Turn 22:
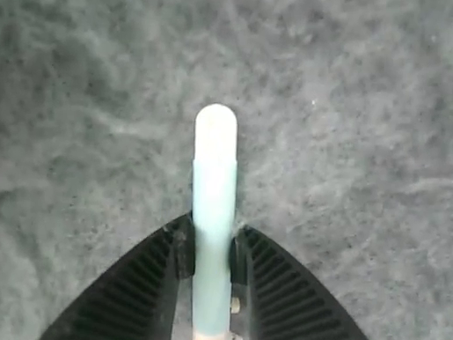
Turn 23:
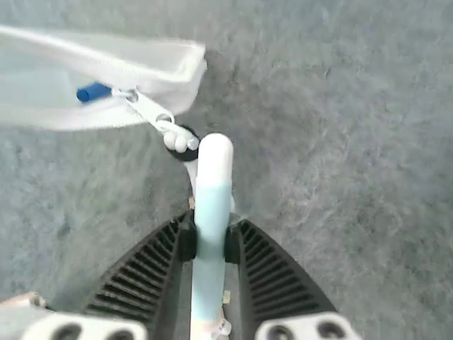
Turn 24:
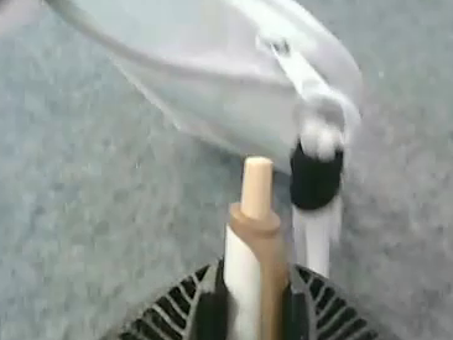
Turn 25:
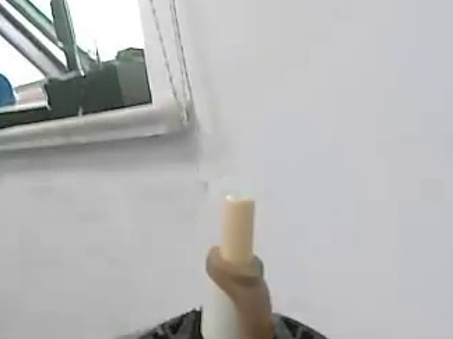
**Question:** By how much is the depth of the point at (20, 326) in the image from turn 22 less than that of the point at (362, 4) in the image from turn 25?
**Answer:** 333 mm

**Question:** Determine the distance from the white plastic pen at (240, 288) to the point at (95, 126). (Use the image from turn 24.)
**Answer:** roughly 302 mm

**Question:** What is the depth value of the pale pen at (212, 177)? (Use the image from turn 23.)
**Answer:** roughly 124 mm

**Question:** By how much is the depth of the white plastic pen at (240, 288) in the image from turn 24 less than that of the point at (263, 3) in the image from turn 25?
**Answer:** 422 mm

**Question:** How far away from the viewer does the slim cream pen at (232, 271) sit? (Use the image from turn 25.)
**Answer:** roughly 121 mm

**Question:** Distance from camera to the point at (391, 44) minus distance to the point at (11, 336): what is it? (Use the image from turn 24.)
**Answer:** roughly 147 mm

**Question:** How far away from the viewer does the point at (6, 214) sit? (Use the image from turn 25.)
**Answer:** roughly 941 mm

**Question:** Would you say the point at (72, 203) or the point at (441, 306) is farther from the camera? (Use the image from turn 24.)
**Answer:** the point at (72, 203)

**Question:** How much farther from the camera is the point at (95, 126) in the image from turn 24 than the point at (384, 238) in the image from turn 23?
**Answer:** 124 mm

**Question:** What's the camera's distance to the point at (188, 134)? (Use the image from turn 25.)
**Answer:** roughly 640 mm

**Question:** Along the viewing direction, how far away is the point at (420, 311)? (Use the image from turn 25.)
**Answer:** roughly 487 mm

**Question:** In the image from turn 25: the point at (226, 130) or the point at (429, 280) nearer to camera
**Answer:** the point at (429, 280)

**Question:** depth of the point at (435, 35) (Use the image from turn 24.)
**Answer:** roughly 459 mm

